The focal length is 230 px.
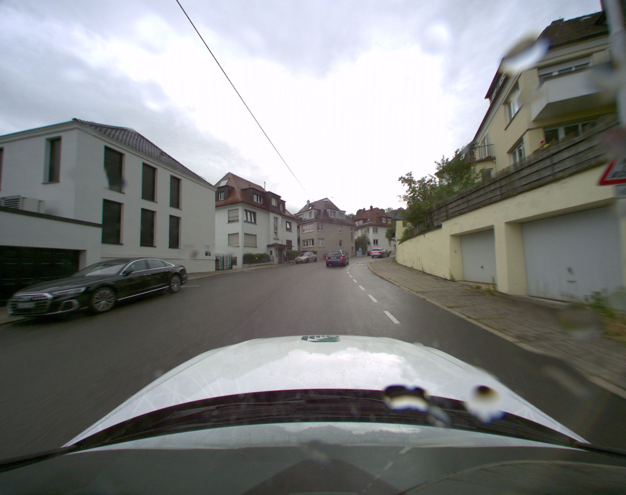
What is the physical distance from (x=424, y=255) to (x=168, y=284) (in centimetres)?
1216

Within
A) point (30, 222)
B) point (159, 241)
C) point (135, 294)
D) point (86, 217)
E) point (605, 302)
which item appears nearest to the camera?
point (605, 302)

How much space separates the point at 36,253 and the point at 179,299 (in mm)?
6158

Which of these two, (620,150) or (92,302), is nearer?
(620,150)

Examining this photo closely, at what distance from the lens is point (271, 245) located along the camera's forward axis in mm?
32292

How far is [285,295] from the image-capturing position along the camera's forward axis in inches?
304

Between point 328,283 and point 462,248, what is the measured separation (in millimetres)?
5892

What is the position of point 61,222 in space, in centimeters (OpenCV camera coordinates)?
(-1031, -96, 945)

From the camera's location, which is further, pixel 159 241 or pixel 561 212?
pixel 159 241

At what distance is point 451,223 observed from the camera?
10.1 m

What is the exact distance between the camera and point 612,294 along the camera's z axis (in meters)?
4.34

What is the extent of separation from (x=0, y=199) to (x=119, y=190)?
545cm

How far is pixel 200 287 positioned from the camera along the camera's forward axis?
10678 mm

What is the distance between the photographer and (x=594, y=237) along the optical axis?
16.8ft

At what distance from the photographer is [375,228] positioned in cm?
5890

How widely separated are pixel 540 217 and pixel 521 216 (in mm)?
422

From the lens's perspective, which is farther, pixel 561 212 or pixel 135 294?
pixel 135 294

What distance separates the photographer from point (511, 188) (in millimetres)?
7169

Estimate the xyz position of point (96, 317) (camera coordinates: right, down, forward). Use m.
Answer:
(-5.70, 1.83, 6.05)

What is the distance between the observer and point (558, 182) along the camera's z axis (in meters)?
5.49

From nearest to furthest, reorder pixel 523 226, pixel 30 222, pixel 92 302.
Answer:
pixel 92 302 < pixel 523 226 < pixel 30 222

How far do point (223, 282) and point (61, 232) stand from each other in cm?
652

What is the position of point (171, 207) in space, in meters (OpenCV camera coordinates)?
(-10.35, -2.68, 16.62)
